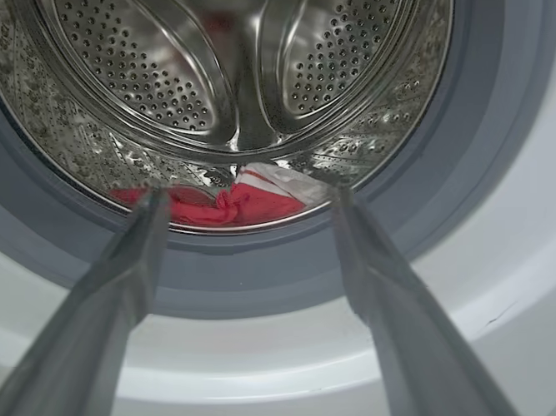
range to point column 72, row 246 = 271 millimeters
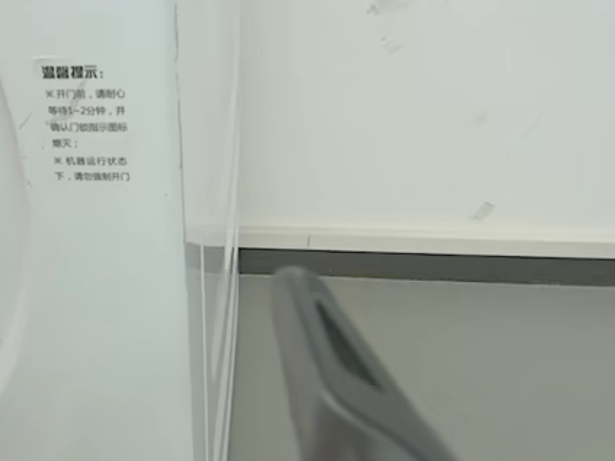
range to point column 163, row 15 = 236 millimeters
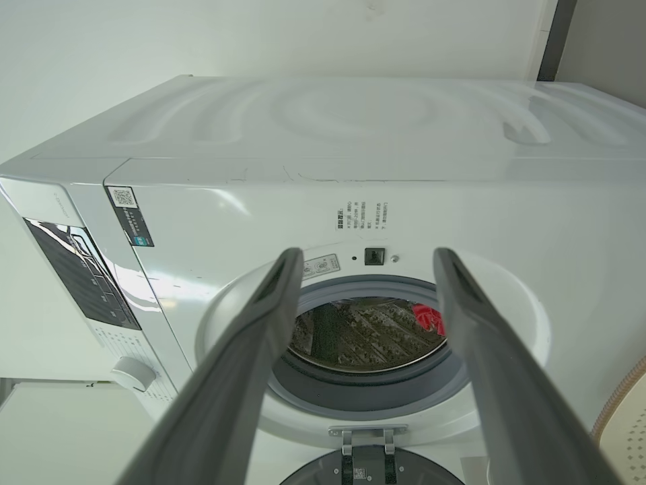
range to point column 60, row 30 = 776 millimeters
